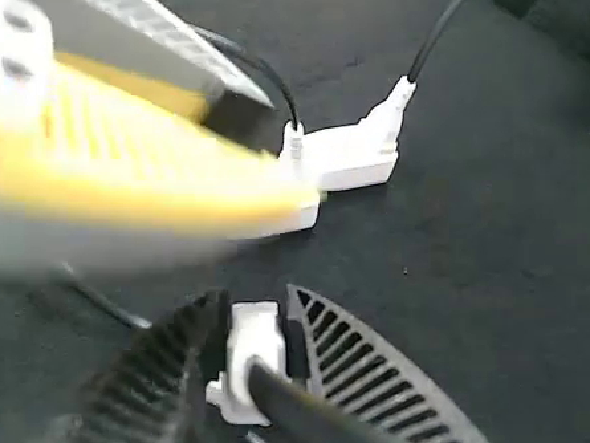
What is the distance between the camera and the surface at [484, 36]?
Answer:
422 millimeters
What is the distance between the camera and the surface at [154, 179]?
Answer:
83 millimeters
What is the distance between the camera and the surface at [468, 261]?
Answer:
294 millimeters
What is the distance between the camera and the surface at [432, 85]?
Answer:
378 millimeters
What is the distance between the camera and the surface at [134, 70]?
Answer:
120 millimeters
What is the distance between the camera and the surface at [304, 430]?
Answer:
87 millimeters
